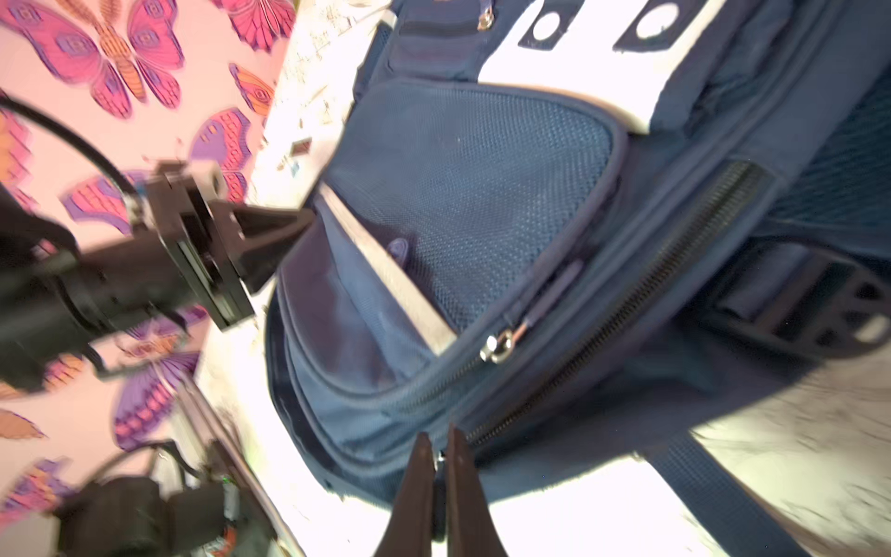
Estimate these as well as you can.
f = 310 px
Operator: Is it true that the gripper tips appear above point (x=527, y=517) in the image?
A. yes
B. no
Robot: A
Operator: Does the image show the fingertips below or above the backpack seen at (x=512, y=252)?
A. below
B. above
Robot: A
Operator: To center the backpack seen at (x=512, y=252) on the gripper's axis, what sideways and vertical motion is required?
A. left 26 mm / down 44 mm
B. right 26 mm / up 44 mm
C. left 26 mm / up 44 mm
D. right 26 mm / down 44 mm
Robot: B
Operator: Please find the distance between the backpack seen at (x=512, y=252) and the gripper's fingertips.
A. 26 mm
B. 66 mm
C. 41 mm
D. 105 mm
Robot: B
